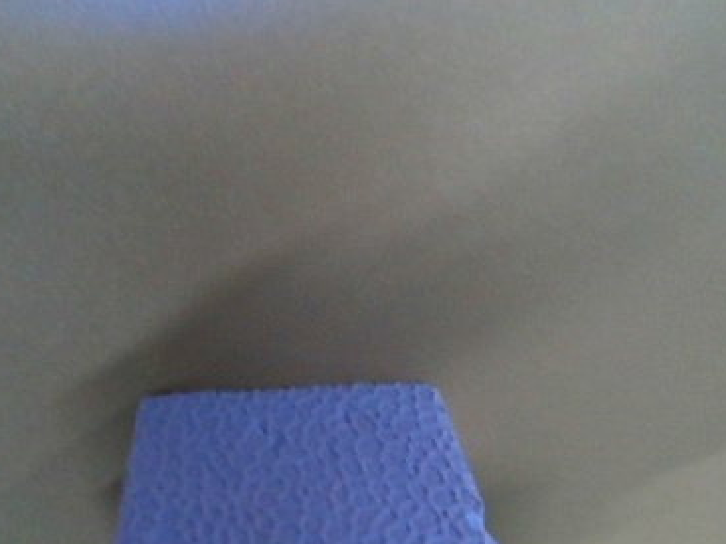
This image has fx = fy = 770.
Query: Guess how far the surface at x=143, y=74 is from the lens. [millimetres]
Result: 120
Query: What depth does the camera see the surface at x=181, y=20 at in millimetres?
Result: 117
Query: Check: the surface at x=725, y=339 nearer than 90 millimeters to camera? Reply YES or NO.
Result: NO
